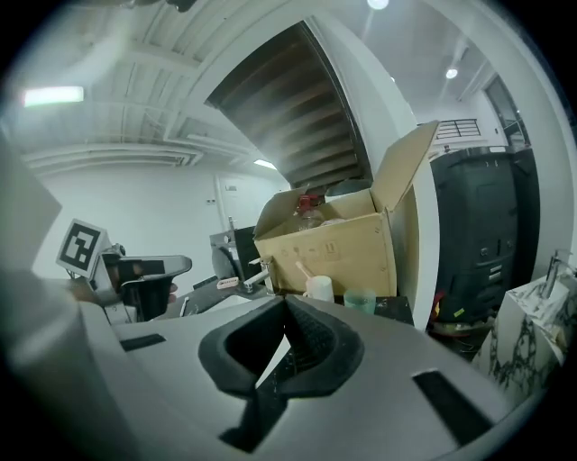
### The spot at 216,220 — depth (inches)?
99.1 in.

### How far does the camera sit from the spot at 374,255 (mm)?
333 mm.

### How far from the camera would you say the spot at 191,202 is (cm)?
213.4 cm.

